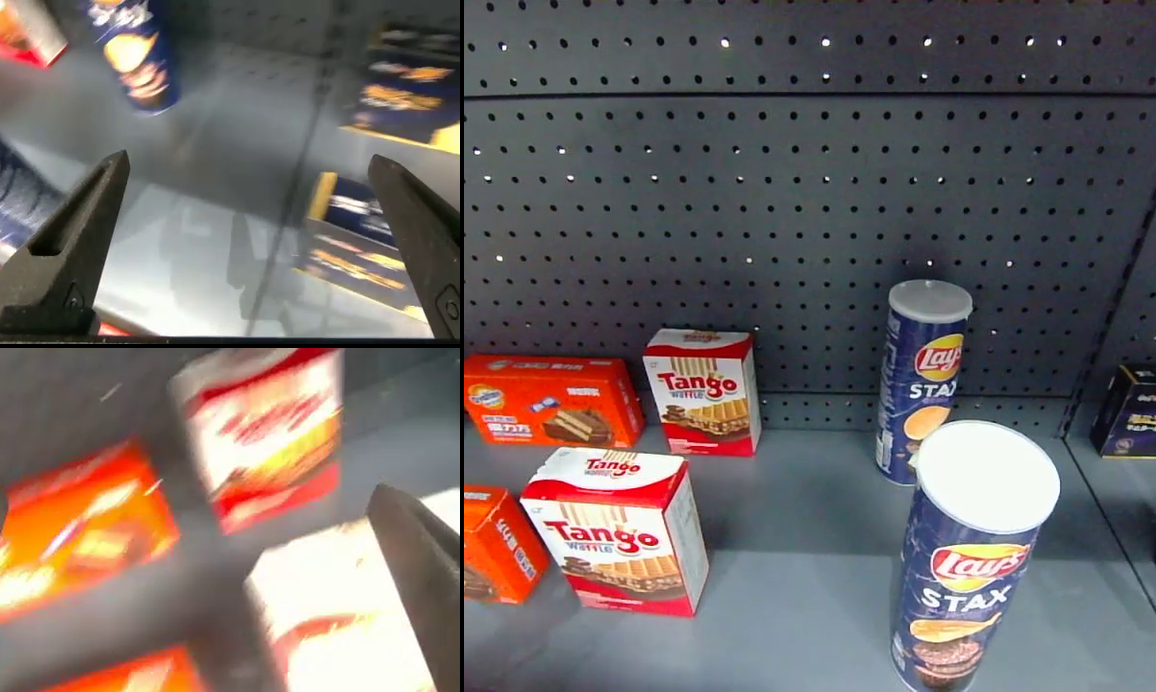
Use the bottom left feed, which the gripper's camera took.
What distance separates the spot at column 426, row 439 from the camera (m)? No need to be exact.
Roughly 0.44 meters from the viewpoint.
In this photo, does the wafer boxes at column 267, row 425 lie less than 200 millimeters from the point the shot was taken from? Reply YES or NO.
NO.
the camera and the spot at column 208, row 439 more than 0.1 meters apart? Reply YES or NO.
YES.
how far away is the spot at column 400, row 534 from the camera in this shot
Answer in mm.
I'd say 117 millimeters.
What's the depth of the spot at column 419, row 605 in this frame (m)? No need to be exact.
Around 0.11 meters.
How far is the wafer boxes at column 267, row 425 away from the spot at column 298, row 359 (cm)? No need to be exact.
~5 centimeters
